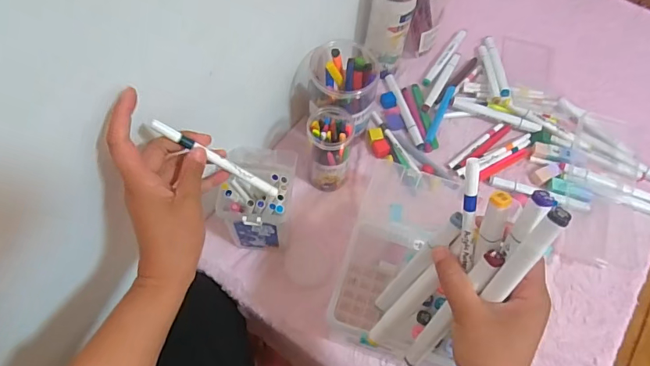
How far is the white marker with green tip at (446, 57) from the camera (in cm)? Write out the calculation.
Opposite edges: (464, 29), (423, 86)
Physical span across the line of sight ≈ 12.3 cm
Span in pixels = √((464 - 423)² + (86 - 29)²) = 70 px
Focal length ≈ 440 px
Distance = focal length · physical span / span in pixels = 440 · 12.3 / 70 = 77.3 cm
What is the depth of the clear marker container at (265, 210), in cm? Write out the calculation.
Opposite edges: (255, 148), (255, 248)
Physical span across the line of sight ≈ 13.0 cm
Span in pixels = 248 - 148 = 100 px
Distance = focal length · physical span / span in pixels = 440 · 13.0 / 100 = 57.2 cm
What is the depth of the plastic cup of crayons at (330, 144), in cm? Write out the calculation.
Opposite edges: (330, 107), (330, 191)
Physical span across the line of sight ≈ 11.9 cm
Span in pixels = 191 - 107 = 84 px
Distance = focal length · physical span / span in pixels = 440 · 11.9 / 84 = 62.3 cm
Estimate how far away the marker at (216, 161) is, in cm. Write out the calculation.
Opposite edges: (151, 122), (278, 195)
Physical span across the line of sight ≈ 13.8 cm
Span in pixels = √((278 - 151)² + (195 - 122)²) = 146 px
Distance = focal length · physical span / span in pixels = 440 · 13.8 / 146 = 41.6 cm
